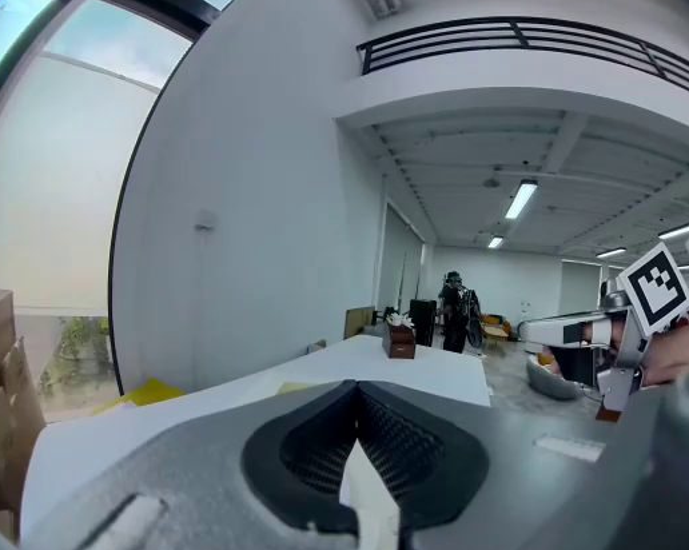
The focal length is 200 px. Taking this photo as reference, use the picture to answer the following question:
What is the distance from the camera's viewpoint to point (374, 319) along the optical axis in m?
2.265

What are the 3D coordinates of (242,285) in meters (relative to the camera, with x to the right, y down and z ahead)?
(-0.547, 0.050, 1.018)

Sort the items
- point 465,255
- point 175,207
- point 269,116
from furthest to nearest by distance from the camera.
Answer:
point 465,255 → point 269,116 → point 175,207

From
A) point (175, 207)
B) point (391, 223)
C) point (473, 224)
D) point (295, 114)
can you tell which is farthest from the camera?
point (473, 224)

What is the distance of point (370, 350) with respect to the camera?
0.788m

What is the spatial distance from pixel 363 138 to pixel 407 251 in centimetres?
272.2

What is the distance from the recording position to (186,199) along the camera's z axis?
2.408ft

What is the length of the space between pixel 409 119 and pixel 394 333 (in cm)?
201.7

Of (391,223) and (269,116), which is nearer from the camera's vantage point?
(269,116)

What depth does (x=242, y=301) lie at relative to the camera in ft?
3.358

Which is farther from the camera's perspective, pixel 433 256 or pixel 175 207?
pixel 433 256

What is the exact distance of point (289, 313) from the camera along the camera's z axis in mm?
1319

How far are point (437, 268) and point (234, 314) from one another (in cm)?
458.0

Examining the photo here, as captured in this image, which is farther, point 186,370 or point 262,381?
point 186,370

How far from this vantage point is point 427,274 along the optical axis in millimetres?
4595

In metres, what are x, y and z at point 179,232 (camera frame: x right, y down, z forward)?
(-0.708, -0.187, 0.728)

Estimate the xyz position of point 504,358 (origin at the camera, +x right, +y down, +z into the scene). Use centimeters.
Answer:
(308.1, 159.6, 307.7)

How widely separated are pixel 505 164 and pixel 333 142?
2048 millimetres

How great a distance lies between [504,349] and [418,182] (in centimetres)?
397.9

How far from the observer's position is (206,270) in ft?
2.781

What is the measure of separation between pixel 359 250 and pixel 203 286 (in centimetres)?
150.9

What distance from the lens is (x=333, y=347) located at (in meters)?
0.787

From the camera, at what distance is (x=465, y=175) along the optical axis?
2331 millimetres
